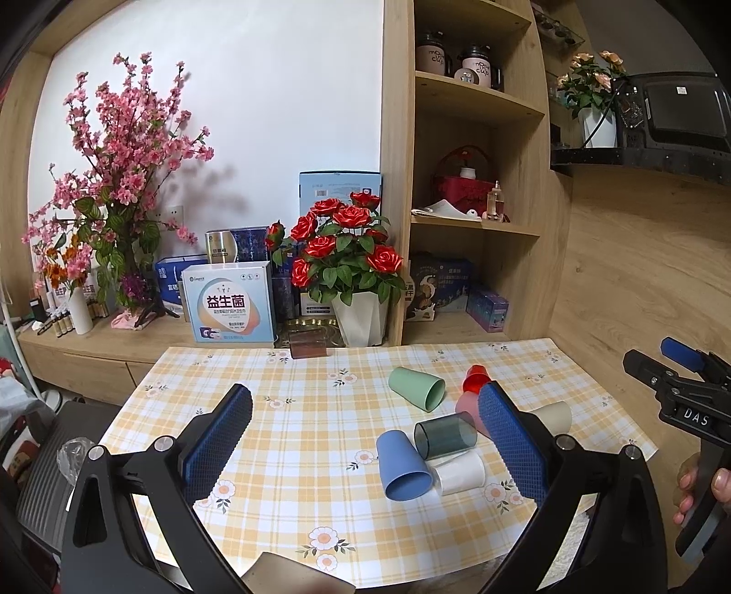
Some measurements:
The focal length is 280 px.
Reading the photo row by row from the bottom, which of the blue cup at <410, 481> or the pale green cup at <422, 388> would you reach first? The blue cup.
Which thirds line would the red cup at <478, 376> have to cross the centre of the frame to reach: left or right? Left.
